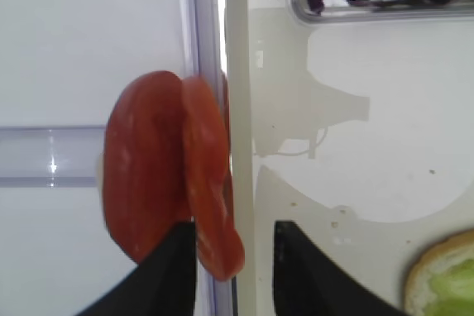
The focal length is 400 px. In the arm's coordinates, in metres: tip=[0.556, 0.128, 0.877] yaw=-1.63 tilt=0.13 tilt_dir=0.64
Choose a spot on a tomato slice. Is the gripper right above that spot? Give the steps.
Tomato slice: at (207, 150)
Going straight down, the gripper lands at: (247, 161)
Error right in the picture ≈ -0.013 m
Error up in the picture ≈ 0.022 m
Picture right, in the arm's axes = (cos(yaw), sin(yaw)) = (cos(-1.63), sin(-1.63)) = (-0.059, -0.998)
Picture up, in the arm's axes = (-sin(yaw), cos(yaw)) = (0.998, -0.059)
Move = error right × picture right + error up × picture up = -0.013 × (-0.059, -0.998) + 0.022 × (0.998, -0.059) = (0.023, 0.012) m
New position = tip + move = (0.556, 0.128) + (0.023, 0.012) = (0.579, 0.140) m
Length of the move = √(0.023² + 0.012²) = 0.026 m
Lined up (within 0.02 m)? 0.026 ≥ 0.02, so no
